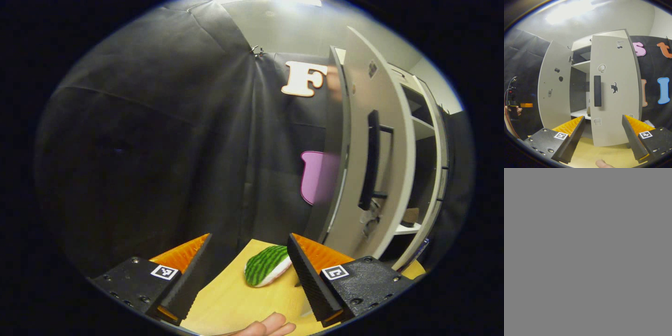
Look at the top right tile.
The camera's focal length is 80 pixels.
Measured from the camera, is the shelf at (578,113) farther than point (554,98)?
yes
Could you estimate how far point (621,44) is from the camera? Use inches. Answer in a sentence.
Point (621,44) is at a depth of 15.3 inches.
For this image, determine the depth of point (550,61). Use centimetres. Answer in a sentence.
Looking through the camera, point (550,61) is about 44.8 centimetres away.
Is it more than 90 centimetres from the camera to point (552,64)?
no
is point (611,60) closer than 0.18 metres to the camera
no
